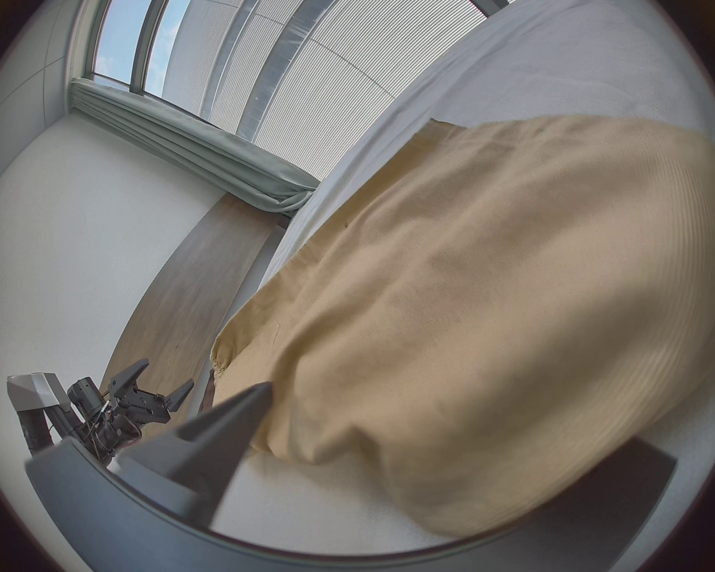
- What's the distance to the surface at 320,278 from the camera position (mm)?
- Looks like 160 millimeters.
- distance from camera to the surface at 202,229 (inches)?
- Looks like 35.8 inches.
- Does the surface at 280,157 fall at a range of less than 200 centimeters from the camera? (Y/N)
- Y
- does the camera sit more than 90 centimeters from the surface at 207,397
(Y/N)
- N
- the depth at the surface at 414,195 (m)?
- I'd say 0.120 meters.
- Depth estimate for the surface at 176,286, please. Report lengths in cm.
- Roughly 73.4 centimeters from the viewpoint.
